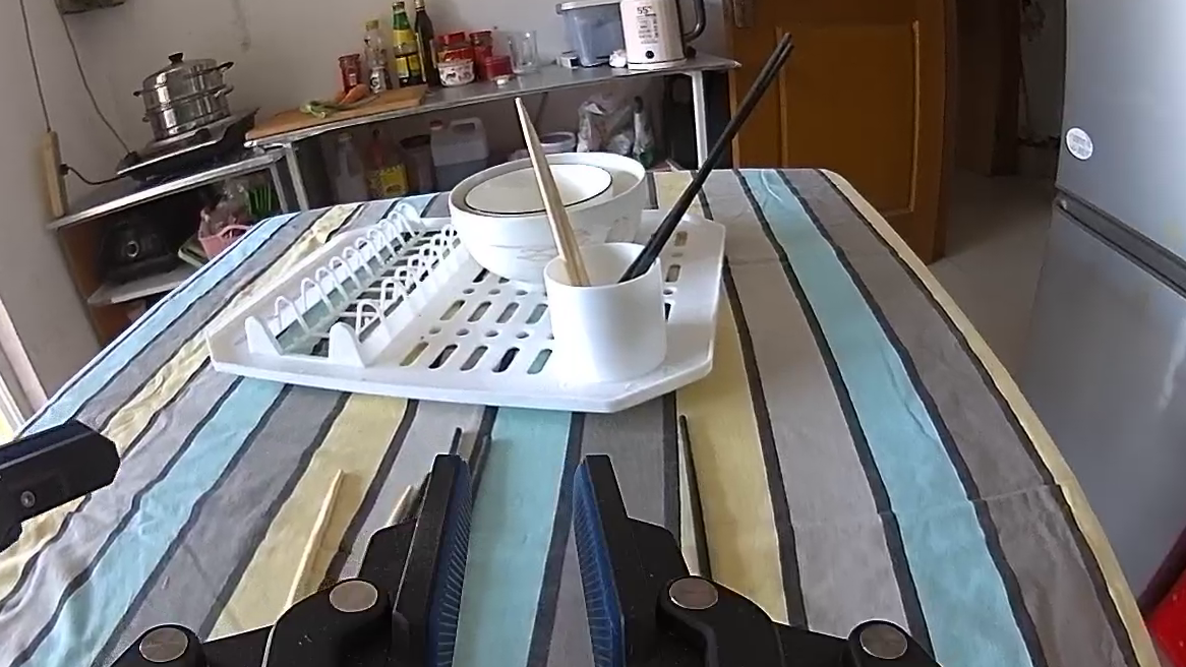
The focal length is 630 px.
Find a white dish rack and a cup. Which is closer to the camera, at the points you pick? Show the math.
White dish rack: at (388, 321), depth ≈ 44.5 cm
Cup: at (608, 326), depth ≈ 34.1 cm
Compare the depths: 34.1 < 44.5
Answer: cup
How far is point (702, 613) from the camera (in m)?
0.074
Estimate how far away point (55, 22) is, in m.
1.322
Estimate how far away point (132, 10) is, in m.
1.555
